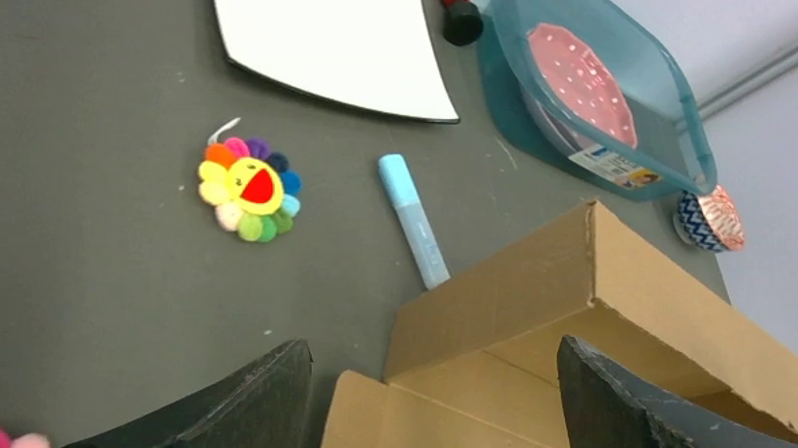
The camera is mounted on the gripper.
From the camera's view, which side of the sunflower toy at pixel (251, 187) should I push, right or left, to slide it away from the blue marker at pixel (396, 173)?
Answer:
right
To make the sunflower toy at pixel (251, 187)'s bounding box enclose the blue marker at pixel (396, 173) as well, do you extend it on the left or right side?
Answer:
right
